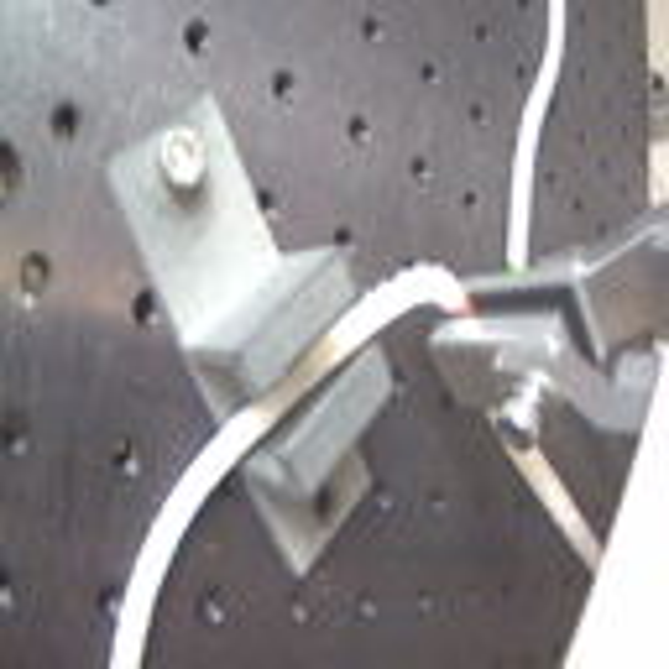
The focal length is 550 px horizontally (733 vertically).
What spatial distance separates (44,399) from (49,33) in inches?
2.24

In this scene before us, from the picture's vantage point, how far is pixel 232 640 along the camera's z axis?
0.408 ft

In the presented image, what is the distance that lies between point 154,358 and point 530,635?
17.4 centimetres

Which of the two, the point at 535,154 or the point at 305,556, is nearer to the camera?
the point at 305,556

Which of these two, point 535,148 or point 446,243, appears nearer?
point 446,243

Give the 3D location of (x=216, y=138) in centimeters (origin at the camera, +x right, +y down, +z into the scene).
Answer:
(-2.7, -3.4, 11.8)

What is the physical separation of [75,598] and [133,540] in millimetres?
16

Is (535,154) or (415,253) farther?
(535,154)

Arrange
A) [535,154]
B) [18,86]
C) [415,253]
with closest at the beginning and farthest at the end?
[18,86] → [415,253] → [535,154]

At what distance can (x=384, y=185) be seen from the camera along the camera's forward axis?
15.3 centimetres

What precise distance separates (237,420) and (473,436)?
90mm

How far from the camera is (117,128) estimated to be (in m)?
0.107

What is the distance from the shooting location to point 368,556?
0.493ft

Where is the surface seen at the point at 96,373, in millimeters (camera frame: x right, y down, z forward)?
(-50, 5, 105)

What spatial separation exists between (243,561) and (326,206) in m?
0.070

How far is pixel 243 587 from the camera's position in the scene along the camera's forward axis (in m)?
0.126

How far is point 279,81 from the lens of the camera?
14.3 cm

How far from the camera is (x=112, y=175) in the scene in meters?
0.104

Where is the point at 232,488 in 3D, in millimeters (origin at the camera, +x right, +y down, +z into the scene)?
(-25, 26, 125)

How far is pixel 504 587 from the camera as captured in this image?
0.646 ft

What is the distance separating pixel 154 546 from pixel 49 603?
0.081 ft

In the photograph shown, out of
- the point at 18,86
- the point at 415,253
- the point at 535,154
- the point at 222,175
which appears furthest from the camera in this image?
the point at 535,154

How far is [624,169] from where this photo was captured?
25.7 cm
